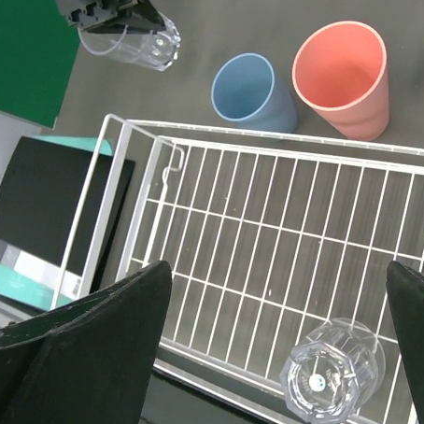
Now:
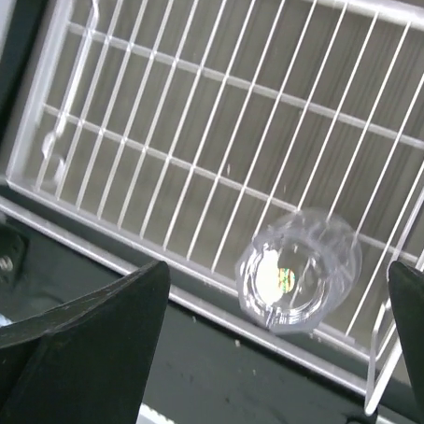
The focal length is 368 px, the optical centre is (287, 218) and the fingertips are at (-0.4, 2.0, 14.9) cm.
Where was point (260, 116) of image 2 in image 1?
[289, 248]
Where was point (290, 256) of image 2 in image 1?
[321, 362]
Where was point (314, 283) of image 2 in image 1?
[342, 382]
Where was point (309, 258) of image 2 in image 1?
[335, 362]
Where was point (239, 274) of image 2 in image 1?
[283, 381]
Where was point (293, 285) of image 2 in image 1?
[325, 385]
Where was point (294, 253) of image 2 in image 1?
[324, 359]
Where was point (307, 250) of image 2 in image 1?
[334, 356]
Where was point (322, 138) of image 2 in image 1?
[338, 261]
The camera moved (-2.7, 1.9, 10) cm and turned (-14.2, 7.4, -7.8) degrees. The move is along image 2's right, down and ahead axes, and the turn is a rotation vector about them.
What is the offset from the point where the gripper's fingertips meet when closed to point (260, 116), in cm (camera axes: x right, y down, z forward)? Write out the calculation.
In image 1: (289, 248)
Lens distortion: small
Without the rotation = (289, 248) rotated by (14.2, -7.4, 7.8) degrees = (243, 153)
Disparity in y = 153 − 116 = 37 px
Pixels from centre = 153 − 218 = -65 px
Depth = (focal length × move down − pixels from centre × move ahead) / disparity = (368 × 1.9 − (-65) × 10) / 37 = (699.2 − (-650)) / 37 = 1349.2 / 37 = 36.5 cm
Right of the camera = (x − centre x) × depth / focal length = (260 − 287) × 36.5 / 368 = -2.7 cm
Down from the camera = (y − centre y) × depth / focal length = (116 − 218) × 36.5 / 368 = -10.1 cm
Offset = (right, down, depth) − fingertips = (-2.7, -10.1, 36.5) − (-0.4, 2.0, 14.9) = (-2.3, -12.1, 21.6) cm
Between the fingers? no
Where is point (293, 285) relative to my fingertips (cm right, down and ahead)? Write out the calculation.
In image 1: (325, 385)
Lens distortion: small
Without the rotation = (325, 385) rotated by (14.2, -7.4, 7.8) degrees = (261, 284)
Disparity in x = 261 − 293 = -32 px
Pixels from centre = 261 − 287 = -26 px
Depth = (focal length × move right − pixels from centre × move ahead) / disparity = (368 × (-2.7) − (-26) × 10) / (-32) = (-993.6 − (-260)) / (-32) = -733.6 / (-32) = 22.9 cm
Right of the camera = (x − centre x) × depth / focal length = (293 − 287) × 22.9 / 368 = 0.4 cm
Down from the camera = (y − centre y) × depth / focal length = (285 − 218) × 22.9 / 368 = 4.2 cm
Offset = (right, down, depth) − fingertips = (0.4, 4.2, 22.9) − (-0.4, 2.0, 14.9) = (0.8, 2.2, 8.0) cm
Between the fingers? no
